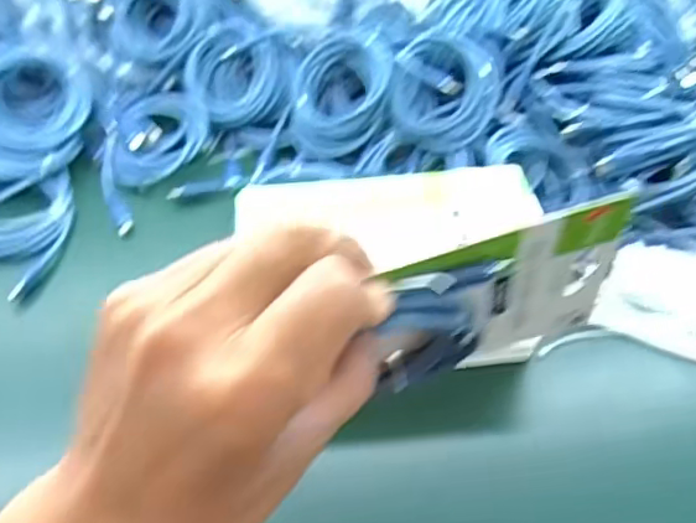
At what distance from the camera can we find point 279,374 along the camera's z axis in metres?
0.186

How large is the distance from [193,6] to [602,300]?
1.347 ft

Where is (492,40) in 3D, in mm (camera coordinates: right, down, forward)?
(110, -168, 533)

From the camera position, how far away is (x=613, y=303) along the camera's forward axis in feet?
1.528

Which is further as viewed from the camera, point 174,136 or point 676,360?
point 174,136

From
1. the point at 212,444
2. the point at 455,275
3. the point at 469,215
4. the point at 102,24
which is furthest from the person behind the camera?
the point at 102,24

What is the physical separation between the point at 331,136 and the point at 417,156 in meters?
0.071

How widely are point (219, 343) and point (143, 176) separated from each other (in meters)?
0.397

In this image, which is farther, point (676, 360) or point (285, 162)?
point (285, 162)

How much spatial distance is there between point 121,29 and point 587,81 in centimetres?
38.8

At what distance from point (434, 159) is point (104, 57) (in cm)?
29.7

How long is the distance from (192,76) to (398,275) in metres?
0.411

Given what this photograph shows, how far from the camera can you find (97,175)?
55.5 cm

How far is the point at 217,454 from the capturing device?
187 mm

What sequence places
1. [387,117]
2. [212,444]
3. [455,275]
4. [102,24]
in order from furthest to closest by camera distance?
[102,24] > [387,117] > [455,275] > [212,444]

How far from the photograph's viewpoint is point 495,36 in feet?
1.753

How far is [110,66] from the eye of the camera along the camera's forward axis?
604mm

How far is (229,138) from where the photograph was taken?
0.588 metres

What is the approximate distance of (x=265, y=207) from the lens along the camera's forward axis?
42.6 cm

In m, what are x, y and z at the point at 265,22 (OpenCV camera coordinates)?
(-0.069, -0.201, 0.591)

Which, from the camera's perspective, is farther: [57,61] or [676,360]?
[57,61]

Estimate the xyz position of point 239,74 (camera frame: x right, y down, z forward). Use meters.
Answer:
(-0.092, -0.159, 0.597)

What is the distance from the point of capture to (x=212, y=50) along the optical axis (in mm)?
589
